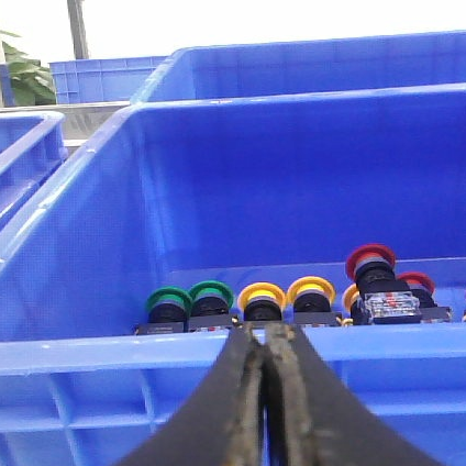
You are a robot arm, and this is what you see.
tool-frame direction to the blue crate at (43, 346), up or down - down
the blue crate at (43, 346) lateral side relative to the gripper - left
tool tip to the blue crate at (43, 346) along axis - 5 centimetres
